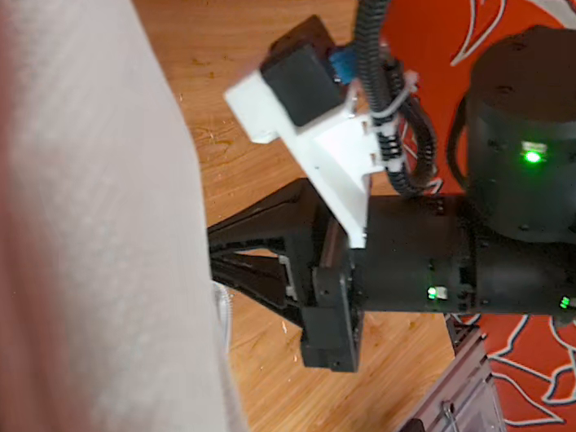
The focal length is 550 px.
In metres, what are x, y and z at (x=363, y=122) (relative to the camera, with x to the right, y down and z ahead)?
(0.031, -0.036, 0.227)

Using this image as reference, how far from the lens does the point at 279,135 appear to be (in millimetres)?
231

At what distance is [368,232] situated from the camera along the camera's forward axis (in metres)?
0.270

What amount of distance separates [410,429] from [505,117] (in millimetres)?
564

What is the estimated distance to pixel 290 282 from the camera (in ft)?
0.987

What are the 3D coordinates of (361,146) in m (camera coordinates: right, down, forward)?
(0.031, -0.028, 0.234)

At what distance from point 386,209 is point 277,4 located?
0.412m

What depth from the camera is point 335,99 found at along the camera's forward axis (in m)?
0.223

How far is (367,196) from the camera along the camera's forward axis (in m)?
0.261

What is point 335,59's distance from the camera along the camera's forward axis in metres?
0.216

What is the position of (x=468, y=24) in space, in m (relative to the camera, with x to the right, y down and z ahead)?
(0.239, -0.236, 0.729)

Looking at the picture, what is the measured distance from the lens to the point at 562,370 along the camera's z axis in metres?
0.782

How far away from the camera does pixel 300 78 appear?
21.8cm

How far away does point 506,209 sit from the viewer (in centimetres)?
22.8
